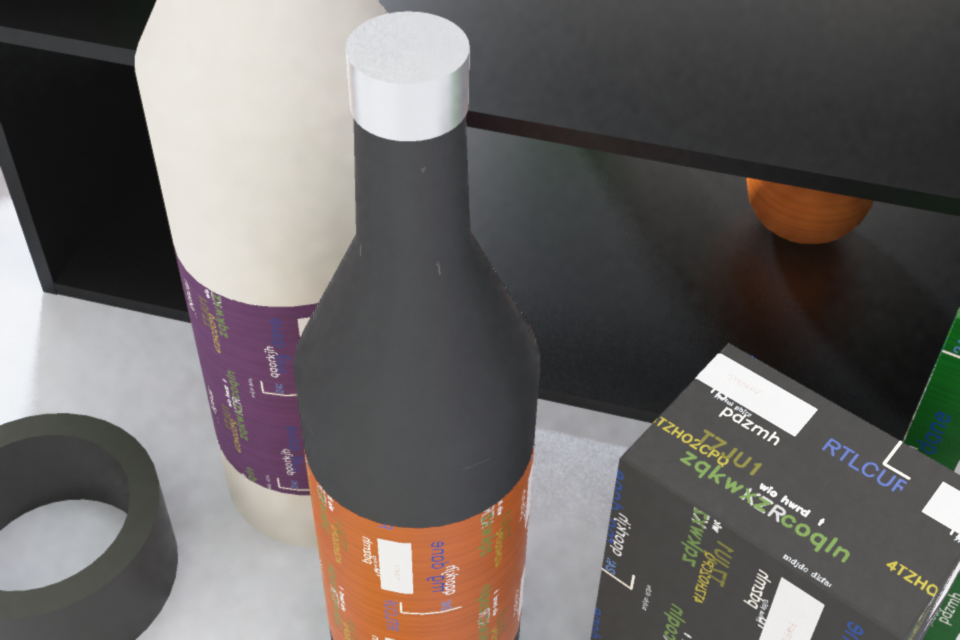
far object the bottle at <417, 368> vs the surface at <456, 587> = the surface at <456, 587>
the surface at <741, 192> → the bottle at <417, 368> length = 16.0 inches
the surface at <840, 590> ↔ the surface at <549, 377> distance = 10.7 inches
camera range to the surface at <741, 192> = 28.2 inches
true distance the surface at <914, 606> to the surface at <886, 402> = 10.5 inches
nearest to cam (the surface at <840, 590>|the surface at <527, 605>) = the surface at <840, 590>
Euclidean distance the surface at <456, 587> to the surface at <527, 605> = 5.1 inches
